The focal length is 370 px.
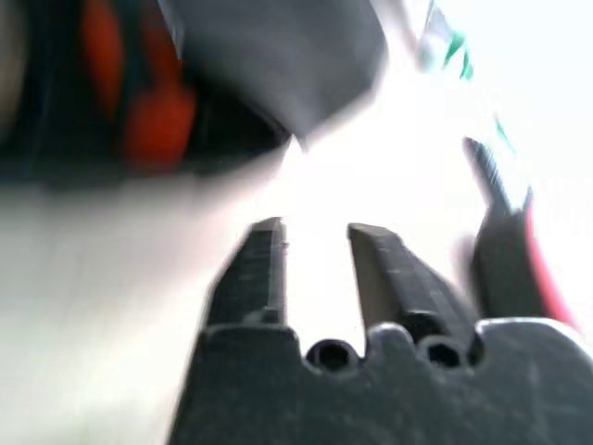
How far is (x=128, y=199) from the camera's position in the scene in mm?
124

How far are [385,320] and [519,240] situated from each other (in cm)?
24.9

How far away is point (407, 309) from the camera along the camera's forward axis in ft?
0.234

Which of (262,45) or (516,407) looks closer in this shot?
(516,407)

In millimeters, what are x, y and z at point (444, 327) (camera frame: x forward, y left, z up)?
(68, -28, -20)

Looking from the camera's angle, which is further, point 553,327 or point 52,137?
point 52,137

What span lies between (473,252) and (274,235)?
0.265 metres

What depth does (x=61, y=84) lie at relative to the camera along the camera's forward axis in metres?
0.122

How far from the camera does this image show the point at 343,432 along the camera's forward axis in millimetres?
47

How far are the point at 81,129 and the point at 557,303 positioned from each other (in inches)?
11.54

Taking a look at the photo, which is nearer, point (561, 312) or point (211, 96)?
point (211, 96)

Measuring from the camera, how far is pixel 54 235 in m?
0.107

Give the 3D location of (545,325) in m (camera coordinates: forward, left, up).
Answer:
(0.062, -0.043, -0.018)

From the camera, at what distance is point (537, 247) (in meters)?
0.267

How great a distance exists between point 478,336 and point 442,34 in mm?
527

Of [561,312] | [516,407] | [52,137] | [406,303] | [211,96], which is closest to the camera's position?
[516,407]

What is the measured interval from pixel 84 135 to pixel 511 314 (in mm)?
284

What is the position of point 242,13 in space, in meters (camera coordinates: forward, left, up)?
(0.134, 0.018, 0.075)

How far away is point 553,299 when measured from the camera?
0.811 ft

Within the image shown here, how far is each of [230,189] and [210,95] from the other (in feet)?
0.121

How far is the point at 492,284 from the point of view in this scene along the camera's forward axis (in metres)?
0.279

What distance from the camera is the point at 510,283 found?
0.267 meters

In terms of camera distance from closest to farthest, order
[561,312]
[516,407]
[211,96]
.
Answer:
[516,407]
[211,96]
[561,312]
